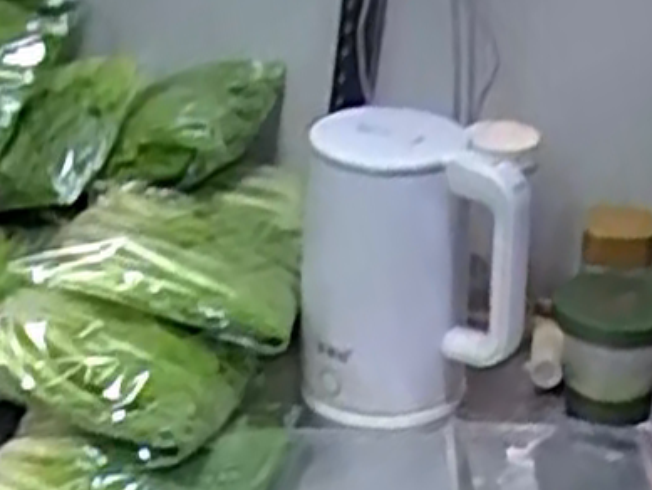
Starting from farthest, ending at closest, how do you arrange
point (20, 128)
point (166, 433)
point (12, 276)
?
point (20, 128) > point (12, 276) > point (166, 433)

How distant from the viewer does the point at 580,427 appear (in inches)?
40.85

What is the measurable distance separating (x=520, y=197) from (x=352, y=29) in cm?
29.0

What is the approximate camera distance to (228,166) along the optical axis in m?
1.182

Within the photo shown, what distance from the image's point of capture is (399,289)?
39.91 inches

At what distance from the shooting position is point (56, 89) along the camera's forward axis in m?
1.185

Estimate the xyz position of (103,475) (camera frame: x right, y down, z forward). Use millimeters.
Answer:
(-157, 163, 907)

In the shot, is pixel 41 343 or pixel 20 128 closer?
pixel 41 343

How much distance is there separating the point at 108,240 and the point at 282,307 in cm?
14.7

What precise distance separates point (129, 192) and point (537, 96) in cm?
42.4

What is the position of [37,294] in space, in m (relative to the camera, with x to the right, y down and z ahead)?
(-0.218, 0.038, 0.978)

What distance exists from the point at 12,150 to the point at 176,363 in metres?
0.314

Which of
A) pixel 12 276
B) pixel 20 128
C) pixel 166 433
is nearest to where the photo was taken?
pixel 166 433

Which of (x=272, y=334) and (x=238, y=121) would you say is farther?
(x=238, y=121)

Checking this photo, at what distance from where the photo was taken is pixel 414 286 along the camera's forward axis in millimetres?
1020

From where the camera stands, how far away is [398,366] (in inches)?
41.01

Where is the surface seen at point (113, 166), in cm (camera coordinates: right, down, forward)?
(-18.9, -6.9, 115.0)

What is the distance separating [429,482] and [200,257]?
10.04 inches

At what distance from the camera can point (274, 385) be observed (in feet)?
3.431

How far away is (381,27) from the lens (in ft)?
3.915

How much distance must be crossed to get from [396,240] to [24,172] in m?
0.369

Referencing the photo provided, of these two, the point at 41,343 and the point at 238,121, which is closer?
the point at 41,343

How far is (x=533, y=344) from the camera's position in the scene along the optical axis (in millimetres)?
1117
